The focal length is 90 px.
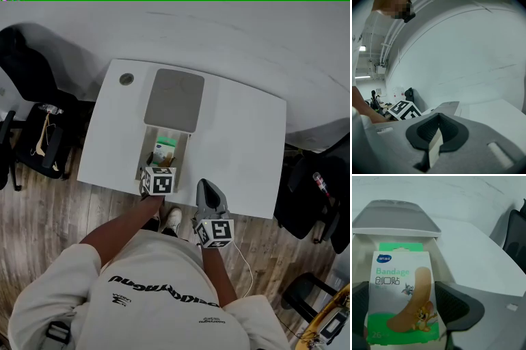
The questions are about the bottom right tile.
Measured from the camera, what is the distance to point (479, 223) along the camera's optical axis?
28.35 inches

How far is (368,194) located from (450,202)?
464 millimetres

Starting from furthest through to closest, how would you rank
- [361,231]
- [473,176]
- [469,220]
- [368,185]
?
[469,220] → [473,176] → [368,185] → [361,231]

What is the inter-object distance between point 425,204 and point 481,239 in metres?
0.351

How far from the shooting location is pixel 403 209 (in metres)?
0.229

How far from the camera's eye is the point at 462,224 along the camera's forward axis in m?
0.558

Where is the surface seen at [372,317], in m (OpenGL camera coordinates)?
(-0.057, -0.057, -0.069)

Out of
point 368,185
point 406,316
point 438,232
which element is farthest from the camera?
point 368,185

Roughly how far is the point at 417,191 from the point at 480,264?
42.9 cm

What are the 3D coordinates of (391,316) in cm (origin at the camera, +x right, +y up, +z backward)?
(-3.9, -5.4, -7.6)

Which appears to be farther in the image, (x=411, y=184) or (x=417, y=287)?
(x=411, y=184)

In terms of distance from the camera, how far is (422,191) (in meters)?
0.368

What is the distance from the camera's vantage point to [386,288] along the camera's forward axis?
0.249 feet

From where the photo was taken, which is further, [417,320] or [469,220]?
[469,220]

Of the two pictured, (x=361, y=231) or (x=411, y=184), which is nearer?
(x=361, y=231)

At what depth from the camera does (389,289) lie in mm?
77

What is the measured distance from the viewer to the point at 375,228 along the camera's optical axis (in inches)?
4.87

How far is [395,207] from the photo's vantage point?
223 mm

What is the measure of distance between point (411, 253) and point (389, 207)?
22.0 cm

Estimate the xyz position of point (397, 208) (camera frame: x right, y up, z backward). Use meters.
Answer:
(-0.117, 0.165, -0.220)

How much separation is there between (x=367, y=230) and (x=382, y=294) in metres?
0.122

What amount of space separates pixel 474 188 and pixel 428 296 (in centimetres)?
66.5

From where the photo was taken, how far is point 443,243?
0.332m
